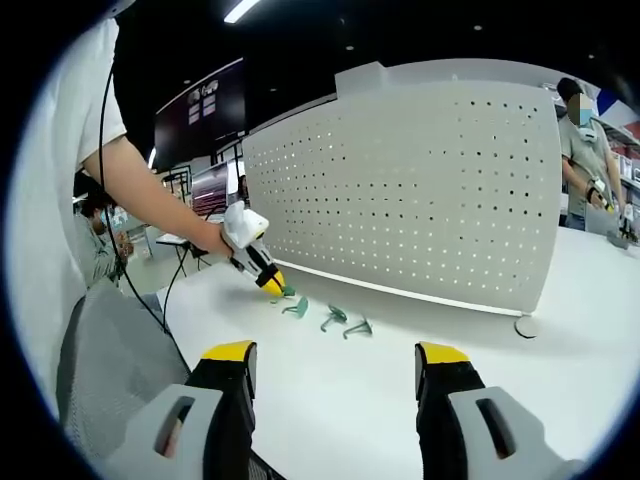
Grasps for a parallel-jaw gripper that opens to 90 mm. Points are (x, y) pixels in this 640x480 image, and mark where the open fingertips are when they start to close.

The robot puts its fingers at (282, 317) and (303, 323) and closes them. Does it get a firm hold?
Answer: No

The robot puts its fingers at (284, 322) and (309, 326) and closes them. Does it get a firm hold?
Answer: No

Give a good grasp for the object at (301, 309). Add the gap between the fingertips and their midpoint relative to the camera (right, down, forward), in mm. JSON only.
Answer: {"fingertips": [[291, 306], [314, 309]], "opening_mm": 46, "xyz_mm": [-54, 114, 373]}

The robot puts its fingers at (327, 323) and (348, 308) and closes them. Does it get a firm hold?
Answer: Yes

